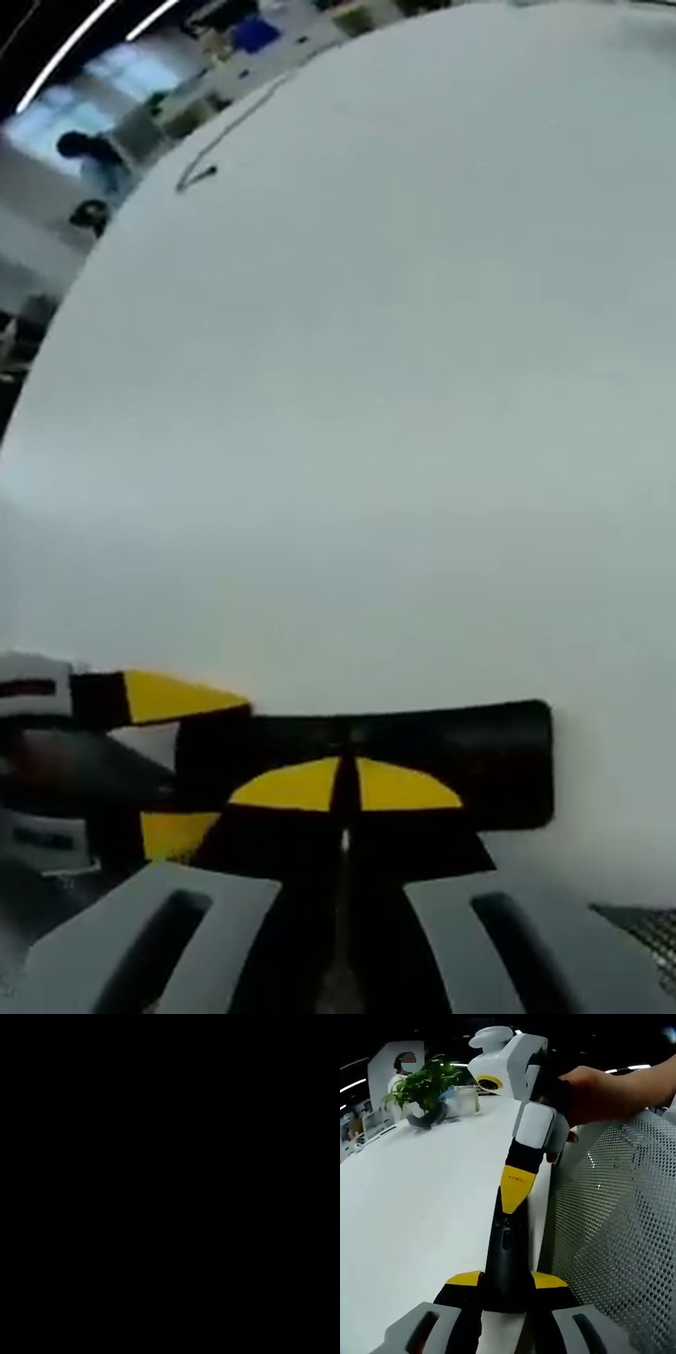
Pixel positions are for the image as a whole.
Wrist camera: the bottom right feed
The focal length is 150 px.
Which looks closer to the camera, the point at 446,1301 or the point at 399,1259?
the point at 446,1301

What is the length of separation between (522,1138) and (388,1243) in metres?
0.202

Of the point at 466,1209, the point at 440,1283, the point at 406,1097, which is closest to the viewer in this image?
the point at 440,1283

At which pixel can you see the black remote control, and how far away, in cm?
[506,1256], 10.6 cm

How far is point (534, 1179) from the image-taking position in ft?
0.367

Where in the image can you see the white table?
[402, 1221]

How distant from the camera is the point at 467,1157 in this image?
28.9 centimetres

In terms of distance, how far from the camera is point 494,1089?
0.134 m

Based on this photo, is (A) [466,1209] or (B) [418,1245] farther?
(A) [466,1209]

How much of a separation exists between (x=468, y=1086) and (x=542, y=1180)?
1.714 feet

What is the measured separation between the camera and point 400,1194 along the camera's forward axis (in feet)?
0.684

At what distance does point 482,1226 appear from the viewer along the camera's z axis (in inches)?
6.48

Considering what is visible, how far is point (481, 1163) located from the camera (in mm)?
266

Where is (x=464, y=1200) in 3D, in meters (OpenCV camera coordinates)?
(-0.060, 0.019, 0.197)

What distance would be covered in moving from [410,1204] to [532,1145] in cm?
19.6

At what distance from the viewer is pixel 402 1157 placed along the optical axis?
0.319 meters

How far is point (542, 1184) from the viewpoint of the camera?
8.48 inches

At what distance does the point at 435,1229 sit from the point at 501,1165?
0.154 m

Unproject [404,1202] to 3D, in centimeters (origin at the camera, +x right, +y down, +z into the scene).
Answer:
(-16.5, 2.4, 19.3)
